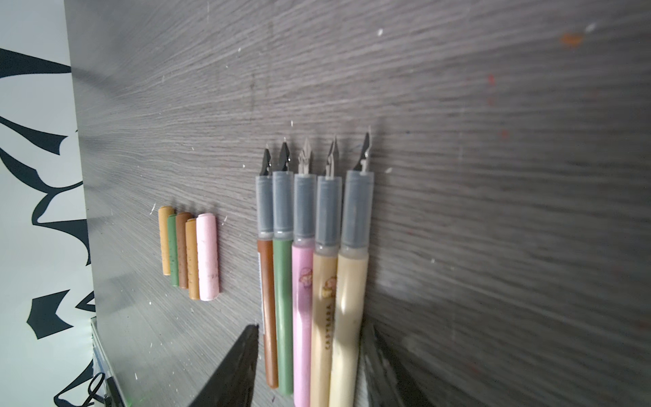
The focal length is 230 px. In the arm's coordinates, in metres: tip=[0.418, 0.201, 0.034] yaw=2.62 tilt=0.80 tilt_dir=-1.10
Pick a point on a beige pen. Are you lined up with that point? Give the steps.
Beige pen: at (329, 182)
Going straight down, the gripper lands at: (318, 329)
Error right in the image ≈ 0.006 m
Error up in the image ≈ 0.059 m
Image right, in the arm's axes = (cos(yaw), sin(yaw)) = (cos(2.62), sin(2.62)) = (-0.867, 0.498)
Image up, in the arm's axes = (-sin(yaw), cos(yaw)) = (-0.498, -0.867)
Move = error right × image right + error up × image up = 0.006 × (-0.867, 0.498) + 0.059 × (-0.498, -0.867) = (-0.035, -0.048) m
New position = tip + move = (0.418, 0.201) + (-0.035, -0.048) = (0.383, 0.153) m
Distance to move = √((-0.035)² + (-0.048)²) = 0.059 m
Lined up (within 0.02 m)? 0.059 ≥ 0.02, so no
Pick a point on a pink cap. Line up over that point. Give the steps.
Pink cap: at (206, 221)
Going straight down, the gripper lands at: (318, 329)
Error right in the image ≈ -0.096 m
Error up in the image ≈ 0.036 m
Image right, in the arm's axes = (cos(yaw), sin(yaw)) = (cos(2.62), sin(2.62)) = (-0.867, 0.498)
Image up, in the arm's axes = (-sin(yaw), cos(yaw)) = (-0.498, -0.867)
Move = error right × image right + error up × image up = -0.096 × (-0.867, 0.498) + 0.036 × (-0.498, -0.867) = (0.065, -0.079) m
New position = tip + move = (0.418, 0.201) + (0.065, -0.079) = (0.483, 0.122) m
Distance to move = √(0.065² + (-0.079)²) = 0.102 m
Already lined up (within 0.02 m)? 0.102 ≥ 0.02, so no
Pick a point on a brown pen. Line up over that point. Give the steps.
Brown pen: at (263, 180)
Going straight down, the gripper lands at: (318, 329)
Error right in the image ≈ -0.033 m
Error up in the image ≈ 0.061 m
Image right, in the arm's axes = (cos(yaw), sin(yaw)) = (cos(2.62), sin(2.62)) = (-0.867, 0.498)
Image up, in the arm's axes = (-sin(yaw), cos(yaw)) = (-0.498, -0.867)
Move = error right × image right + error up × image up = -0.033 × (-0.867, 0.498) + 0.061 × (-0.498, -0.867) = (-0.002, -0.069) m
New position = tip + move = (0.418, 0.201) + (-0.002, -0.069) = (0.416, 0.132) m
Distance to move = √((-0.002)² + (-0.069)²) = 0.069 m
Already lined up (within 0.02 m)? 0.069 ≥ 0.02, so no
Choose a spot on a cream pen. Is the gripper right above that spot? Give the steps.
Cream pen: at (358, 195)
Going straight down, the gripper lands at: (318, 329)
Error right in the image ≈ 0.019 m
Error up in the image ≈ 0.055 m
Image right, in the arm's axes = (cos(yaw), sin(yaw)) = (cos(2.62), sin(2.62)) = (-0.867, 0.498)
Image up, in the arm's axes = (-sin(yaw), cos(yaw)) = (-0.498, -0.867)
Move = error right × image right + error up × image up = 0.019 × (-0.867, 0.498) + 0.055 × (-0.498, -0.867) = (-0.044, -0.038) m
New position = tip + move = (0.418, 0.201) + (-0.044, -0.038) = (0.374, 0.163) m
Distance to move = √((-0.044)² + (-0.038)²) = 0.058 m
Lined up (within 0.02 m)? 0.058 ≥ 0.02, so no
